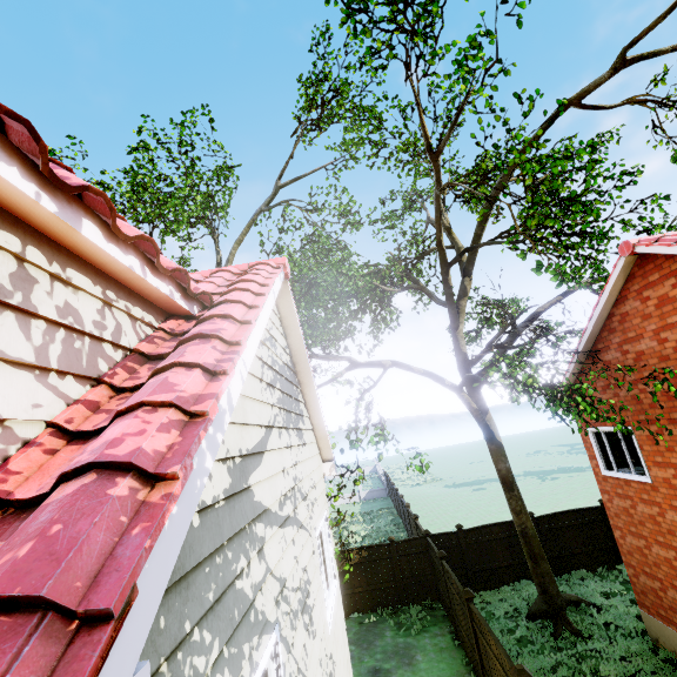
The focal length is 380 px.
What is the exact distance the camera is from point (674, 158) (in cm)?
1049

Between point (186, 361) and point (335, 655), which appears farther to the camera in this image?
point (335, 655)

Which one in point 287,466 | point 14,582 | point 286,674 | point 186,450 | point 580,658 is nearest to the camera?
point 14,582

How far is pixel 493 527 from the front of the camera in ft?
52.8

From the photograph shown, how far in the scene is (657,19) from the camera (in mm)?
8260

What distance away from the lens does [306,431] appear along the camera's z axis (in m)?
7.09

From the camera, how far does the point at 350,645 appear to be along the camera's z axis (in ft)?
44.1

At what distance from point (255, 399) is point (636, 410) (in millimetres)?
10362

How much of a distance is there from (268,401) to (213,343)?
1971mm

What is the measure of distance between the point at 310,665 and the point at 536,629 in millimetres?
11684

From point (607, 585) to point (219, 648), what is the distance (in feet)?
57.0

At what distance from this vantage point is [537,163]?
45.5 ft

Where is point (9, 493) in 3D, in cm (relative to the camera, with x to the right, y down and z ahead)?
(-123, 58, 144)

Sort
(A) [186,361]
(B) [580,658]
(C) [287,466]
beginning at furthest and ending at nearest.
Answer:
(B) [580,658]
(C) [287,466]
(A) [186,361]

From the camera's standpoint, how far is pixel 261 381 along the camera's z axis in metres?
4.21

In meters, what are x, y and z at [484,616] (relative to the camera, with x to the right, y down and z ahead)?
(5.12, 9.72, 13.55)

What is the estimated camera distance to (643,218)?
9.88m

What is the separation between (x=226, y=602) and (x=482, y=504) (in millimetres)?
32318

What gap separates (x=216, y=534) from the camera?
7.67 feet

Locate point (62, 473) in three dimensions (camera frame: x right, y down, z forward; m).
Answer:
(-1.00, 0.49, 1.39)

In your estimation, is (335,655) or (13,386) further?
(335,655)

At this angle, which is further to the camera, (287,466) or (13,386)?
(287,466)

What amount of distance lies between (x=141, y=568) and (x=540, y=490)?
36.7 metres
